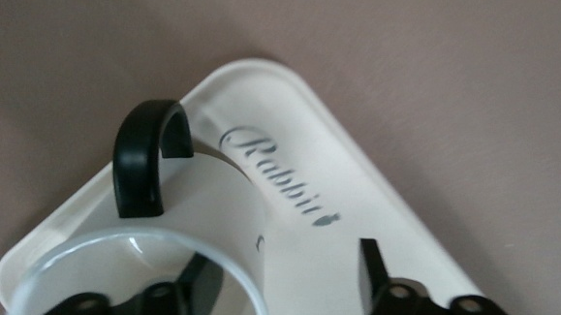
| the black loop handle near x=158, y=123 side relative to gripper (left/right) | left |
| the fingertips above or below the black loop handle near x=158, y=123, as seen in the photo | below |
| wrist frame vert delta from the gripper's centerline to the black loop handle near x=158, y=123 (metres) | up: 0.07 |
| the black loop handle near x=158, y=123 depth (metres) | 0.14 |
